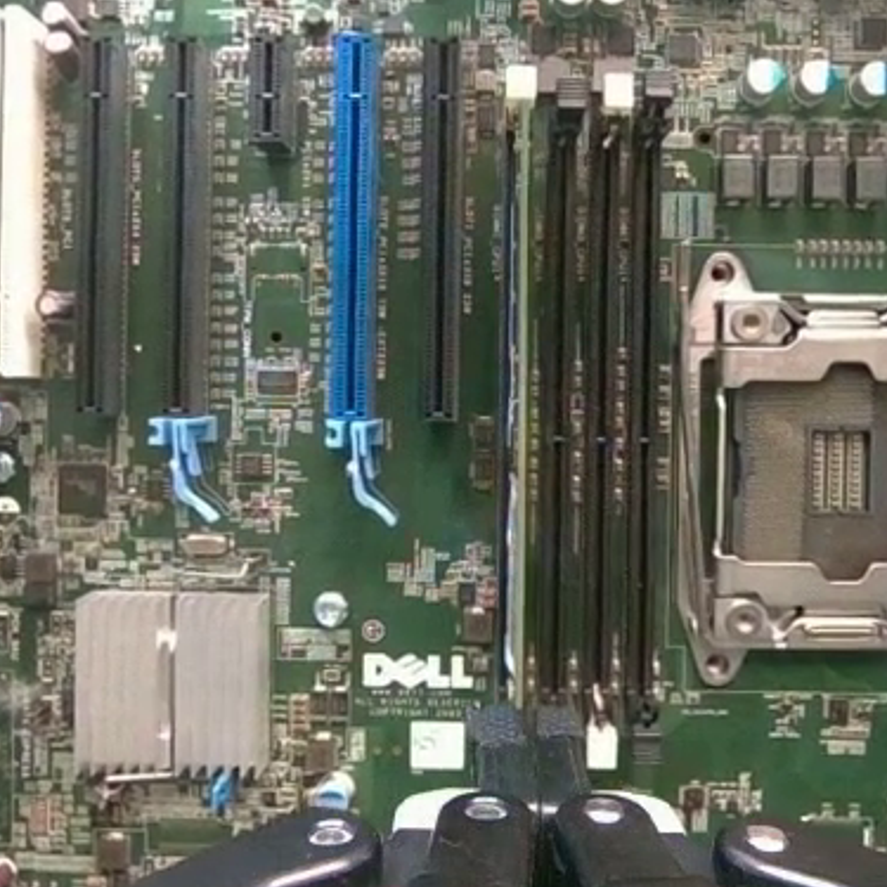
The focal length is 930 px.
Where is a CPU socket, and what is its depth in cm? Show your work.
Position in the image: (836, 526)
Edge pixels: (837, 648), (841, 295)
Size in pixels = √((841 − 837)² + (648 − 295)²) = 353 px
Real size ≈ 8.4 cm
Distance = focal length × real size ÷ size in pixels = 930 × 8.4 ÷ 353 = 22.1 cm
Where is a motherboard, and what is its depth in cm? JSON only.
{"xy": [618, 282], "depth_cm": 22.4}
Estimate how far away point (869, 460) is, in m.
0.22
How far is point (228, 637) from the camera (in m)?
0.22
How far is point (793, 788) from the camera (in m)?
0.23
